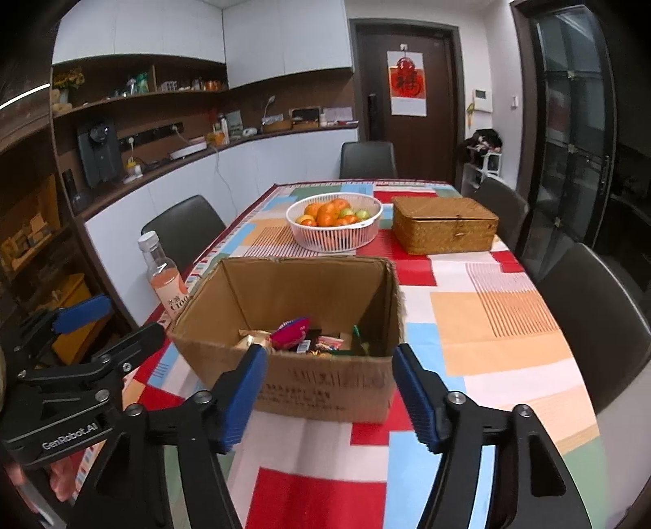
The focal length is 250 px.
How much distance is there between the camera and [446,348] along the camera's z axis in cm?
35.5

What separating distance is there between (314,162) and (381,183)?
1032 millimetres

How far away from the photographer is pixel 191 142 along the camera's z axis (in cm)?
141.3

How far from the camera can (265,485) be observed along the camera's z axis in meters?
0.216

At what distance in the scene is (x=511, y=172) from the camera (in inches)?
58.29

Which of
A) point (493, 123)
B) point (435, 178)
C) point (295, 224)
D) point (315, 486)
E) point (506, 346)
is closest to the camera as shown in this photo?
point (315, 486)

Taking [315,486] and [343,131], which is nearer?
[315,486]

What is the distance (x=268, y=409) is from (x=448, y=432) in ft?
0.892

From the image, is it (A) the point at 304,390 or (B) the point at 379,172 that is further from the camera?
(B) the point at 379,172

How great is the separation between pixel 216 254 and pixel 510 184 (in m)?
2.099

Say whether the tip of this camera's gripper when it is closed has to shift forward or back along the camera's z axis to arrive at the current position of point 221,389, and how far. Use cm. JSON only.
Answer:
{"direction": "back", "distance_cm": 4.4}

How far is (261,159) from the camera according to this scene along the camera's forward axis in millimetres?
1904

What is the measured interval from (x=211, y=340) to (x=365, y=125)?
2.258 m

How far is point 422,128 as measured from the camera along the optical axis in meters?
1.960

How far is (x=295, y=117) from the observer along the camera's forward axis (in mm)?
1838

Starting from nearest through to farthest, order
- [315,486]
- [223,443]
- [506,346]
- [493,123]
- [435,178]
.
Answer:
[223,443]
[315,486]
[506,346]
[493,123]
[435,178]

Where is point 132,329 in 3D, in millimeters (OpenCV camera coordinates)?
(-983, 245, 952)

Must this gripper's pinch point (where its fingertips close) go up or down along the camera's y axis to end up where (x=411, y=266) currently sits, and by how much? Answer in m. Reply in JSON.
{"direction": "up", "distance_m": 0.067}

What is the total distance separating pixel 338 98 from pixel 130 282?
205.7cm

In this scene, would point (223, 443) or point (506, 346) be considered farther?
point (506, 346)

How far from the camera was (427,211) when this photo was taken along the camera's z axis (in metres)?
0.551

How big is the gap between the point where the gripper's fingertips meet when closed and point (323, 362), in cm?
6.8

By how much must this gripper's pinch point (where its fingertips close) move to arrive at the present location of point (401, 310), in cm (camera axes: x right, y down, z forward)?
(6.5, -0.9, 9.3)

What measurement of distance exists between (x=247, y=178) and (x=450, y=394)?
6.885 ft

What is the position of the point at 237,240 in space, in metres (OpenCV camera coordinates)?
(-0.276, -0.121, 0.717)

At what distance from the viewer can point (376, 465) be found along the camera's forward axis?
0.230m

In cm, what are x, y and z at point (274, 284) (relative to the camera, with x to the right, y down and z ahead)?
(-7.6, 0.5, 34.3)
